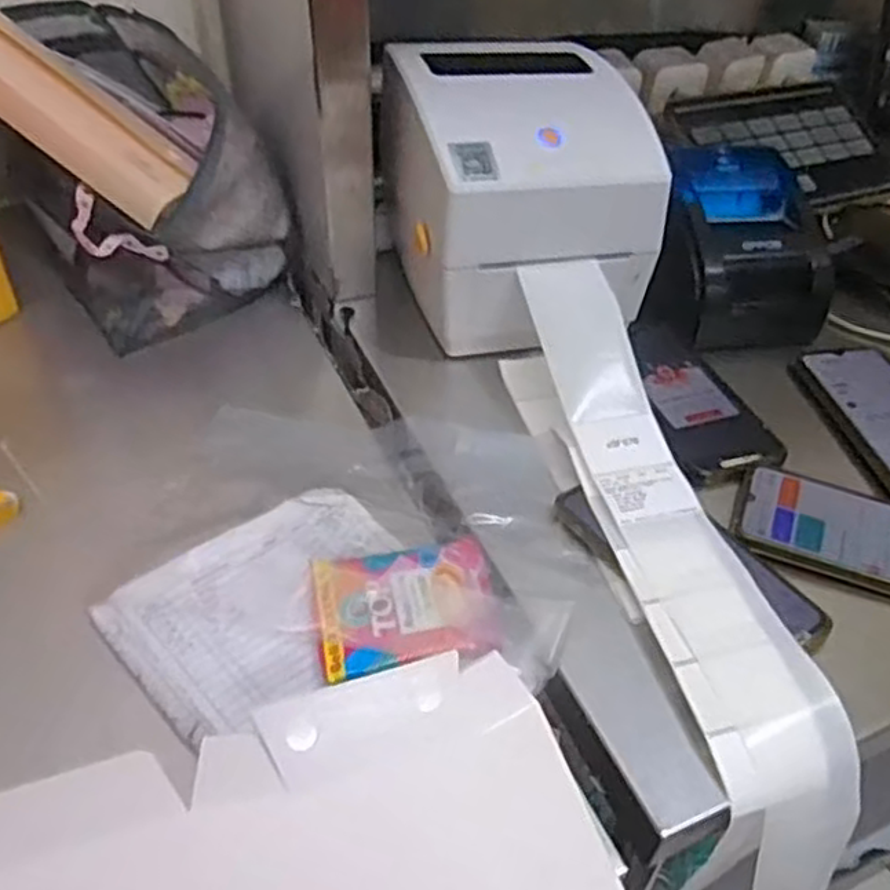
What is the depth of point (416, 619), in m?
0.50
